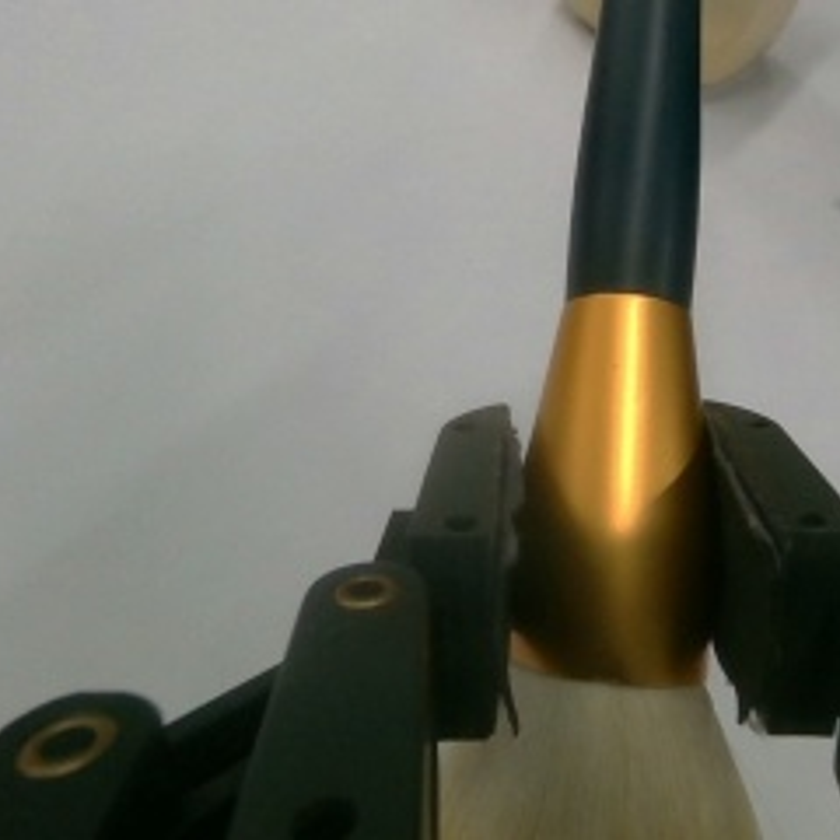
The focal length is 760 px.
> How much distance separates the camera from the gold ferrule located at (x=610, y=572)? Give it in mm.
79 millimetres
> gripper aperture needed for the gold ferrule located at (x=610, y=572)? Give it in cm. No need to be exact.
2 centimetres
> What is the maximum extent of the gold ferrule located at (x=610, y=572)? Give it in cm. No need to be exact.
4 centimetres
